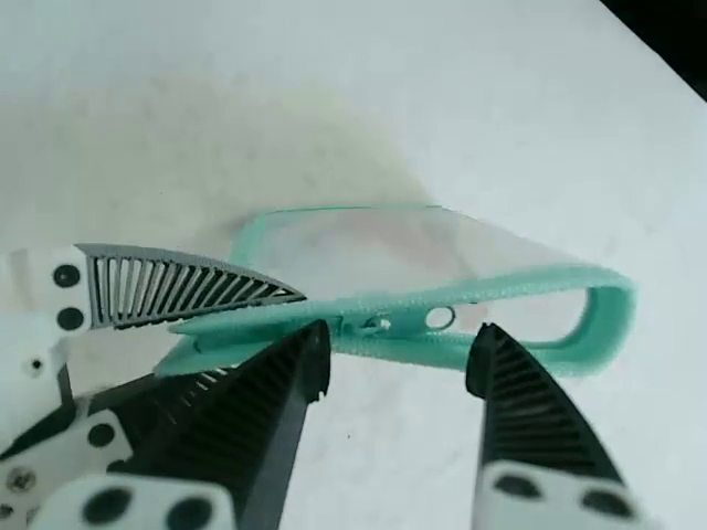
Q1. How far back from the lens is the spot at (186,131)?
Options: 0.63 m | 0.32 m
A1. 0.32 m

Q2. How far does the camera sit from the spot at (295,202)?
Options: 0.32 m | 0.49 m
A2. 0.32 m

Q3. Compute the depth of the spot at (127,239) in camera coordinates.
Options: 1.14 m | 0.58 m | 0.30 m
A3. 0.30 m

Q4. Which has more distance from the camera: the spot at (405,25) or the spot at (104,163)?
Options: the spot at (405,25) | the spot at (104,163)
A4. the spot at (405,25)

Q5. Q: distance between the spot at (104,163) and the spot at (641,342)?
Options: 0.37 m | 0.17 m | 0.81 m
A5. 0.37 m

